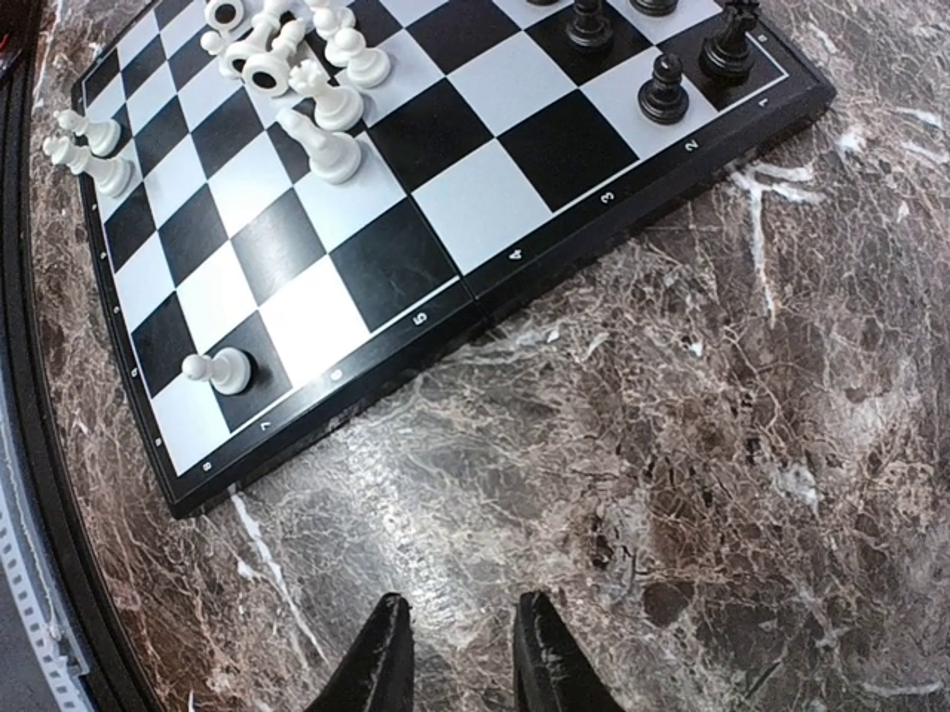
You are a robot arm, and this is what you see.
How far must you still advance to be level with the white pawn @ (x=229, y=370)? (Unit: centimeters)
About 7.6 cm.
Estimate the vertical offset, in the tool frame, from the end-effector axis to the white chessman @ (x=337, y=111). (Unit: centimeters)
9.5 cm up.
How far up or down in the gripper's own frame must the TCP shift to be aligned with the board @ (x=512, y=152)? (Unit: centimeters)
8.1 cm up.
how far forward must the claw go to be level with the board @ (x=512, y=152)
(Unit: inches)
About 3.8 in.
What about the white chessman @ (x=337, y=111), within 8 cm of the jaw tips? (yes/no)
No.
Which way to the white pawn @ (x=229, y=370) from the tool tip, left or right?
Left.
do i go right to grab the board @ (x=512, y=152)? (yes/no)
Yes.
